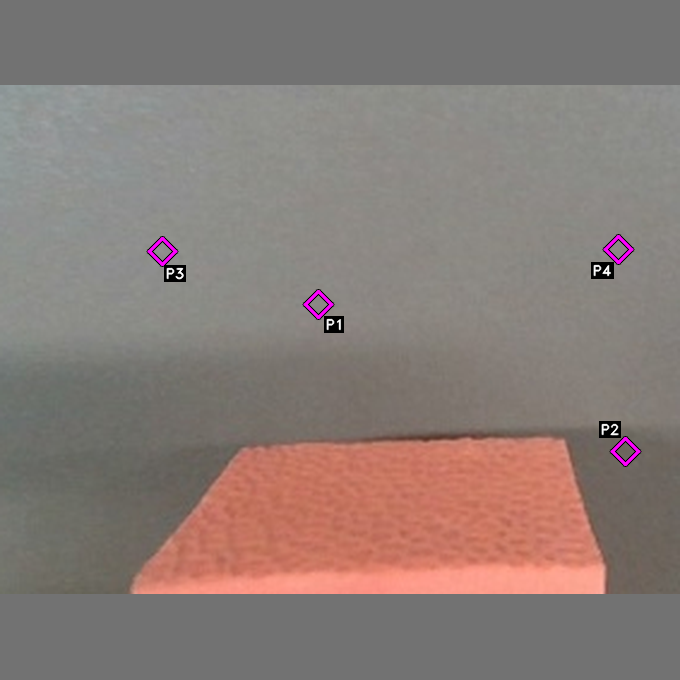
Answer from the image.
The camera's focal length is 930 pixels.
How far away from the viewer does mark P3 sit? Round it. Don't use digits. Twenty-one centimetres
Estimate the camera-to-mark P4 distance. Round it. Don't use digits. Nineteen centimetres
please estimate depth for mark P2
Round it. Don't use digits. Twenty centimetres
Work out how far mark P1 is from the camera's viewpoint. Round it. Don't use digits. Twenty-one centimetres
